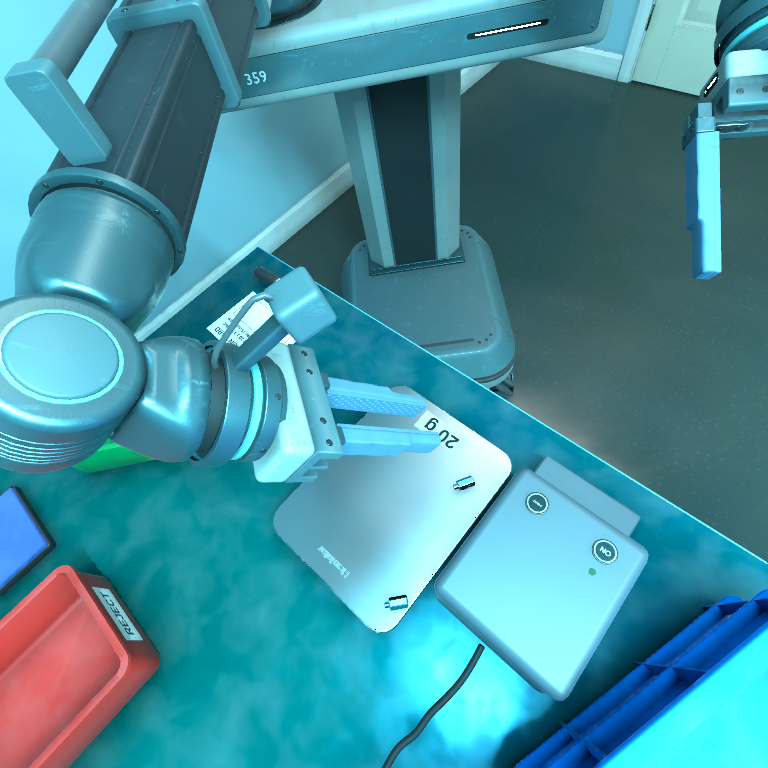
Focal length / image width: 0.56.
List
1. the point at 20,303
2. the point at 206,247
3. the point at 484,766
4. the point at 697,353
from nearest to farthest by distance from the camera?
the point at 20,303 < the point at 484,766 < the point at 697,353 < the point at 206,247

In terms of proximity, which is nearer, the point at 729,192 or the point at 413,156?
the point at 413,156

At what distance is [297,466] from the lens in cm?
25.5

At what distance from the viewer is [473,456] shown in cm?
47.6

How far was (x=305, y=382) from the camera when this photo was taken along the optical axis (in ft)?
0.909

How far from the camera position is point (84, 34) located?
0.235 m

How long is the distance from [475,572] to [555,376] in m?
1.139

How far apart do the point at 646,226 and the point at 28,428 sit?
6.233 ft

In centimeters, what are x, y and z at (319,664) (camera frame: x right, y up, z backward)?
(-6.0, -26.3, -41.6)

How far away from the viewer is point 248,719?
0.402 metres

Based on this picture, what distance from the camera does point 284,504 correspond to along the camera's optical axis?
0.479 m

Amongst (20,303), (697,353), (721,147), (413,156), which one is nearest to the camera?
(20,303)

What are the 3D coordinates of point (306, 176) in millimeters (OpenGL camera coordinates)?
(-309, 826, -1766)

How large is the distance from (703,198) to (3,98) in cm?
139.2

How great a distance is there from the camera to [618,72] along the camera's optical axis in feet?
6.740

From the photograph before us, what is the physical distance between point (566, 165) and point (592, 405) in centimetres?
111.5

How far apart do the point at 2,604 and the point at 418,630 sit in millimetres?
456

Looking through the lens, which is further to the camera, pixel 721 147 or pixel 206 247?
pixel 721 147

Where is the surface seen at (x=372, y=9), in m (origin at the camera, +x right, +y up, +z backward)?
(-0.016, 0.507, -0.601)

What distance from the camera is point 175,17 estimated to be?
0.318 metres

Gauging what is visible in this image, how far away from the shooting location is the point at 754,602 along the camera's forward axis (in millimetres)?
325

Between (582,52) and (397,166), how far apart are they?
1.747 metres

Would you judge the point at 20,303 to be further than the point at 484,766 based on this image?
No
